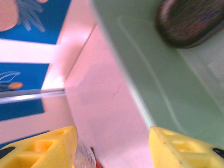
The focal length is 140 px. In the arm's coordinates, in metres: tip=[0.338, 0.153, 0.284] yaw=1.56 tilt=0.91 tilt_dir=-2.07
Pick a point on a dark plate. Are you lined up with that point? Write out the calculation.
Dark plate: at (189, 22)
Where the gripper would land if it went straight down: (216, 93)
Error right in the picture ≈ -0.053 m
Error up in the picture ≈ 0.147 m
Picture right, in the arm's axes = (cos(yaw), sin(yaw)) = (cos(1.56), sin(1.56)) = (0.011, 1.000)
Picture up, in the arm's axes = (-sin(yaw), cos(yaw)) = (-1.000, 0.011)
Move = error right × picture right + error up × picture up = -0.053 × (0.011, 1.000) + 0.147 × (-1.000, 0.011) = (-0.148, -0.051) m
Target = tip + move = (0.338, 0.153) + (-0.148, -0.051) = (0.190, 0.102) m
Distance to move = √((-0.148)² + (-0.051)²) = 0.157 m
Lined up (within 0.02 m)? 0.157 ≥ 0.02, so no
